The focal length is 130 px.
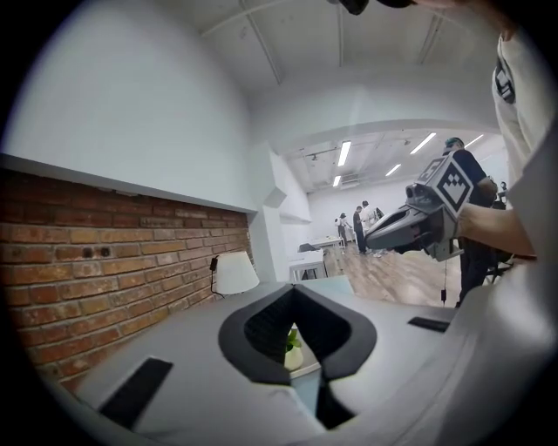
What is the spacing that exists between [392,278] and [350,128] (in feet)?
7.426

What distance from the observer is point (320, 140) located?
4.270 ft

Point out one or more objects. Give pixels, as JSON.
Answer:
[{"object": "pot", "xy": [294, 354]}]

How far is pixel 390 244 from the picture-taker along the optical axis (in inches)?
6.59

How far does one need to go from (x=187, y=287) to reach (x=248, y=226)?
743 mm

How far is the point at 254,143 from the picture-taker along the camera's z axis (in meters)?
1.243

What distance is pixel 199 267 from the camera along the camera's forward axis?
0.624 metres

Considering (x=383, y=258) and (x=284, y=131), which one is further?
(x=383, y=258)

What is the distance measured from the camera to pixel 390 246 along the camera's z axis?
167mm

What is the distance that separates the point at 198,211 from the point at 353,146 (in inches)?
140.77

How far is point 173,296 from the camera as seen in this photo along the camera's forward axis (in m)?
0.436

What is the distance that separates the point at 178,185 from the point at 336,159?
3842 mm

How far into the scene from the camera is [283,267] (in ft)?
4.241

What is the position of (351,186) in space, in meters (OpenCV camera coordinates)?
(2.408, -1.171, 4.401)

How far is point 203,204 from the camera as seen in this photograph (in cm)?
66.7

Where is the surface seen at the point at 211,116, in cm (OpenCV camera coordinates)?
(-50.0, -70.0, 68.7)

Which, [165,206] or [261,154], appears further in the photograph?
[261,154]

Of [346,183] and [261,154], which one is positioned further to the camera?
[346,183]
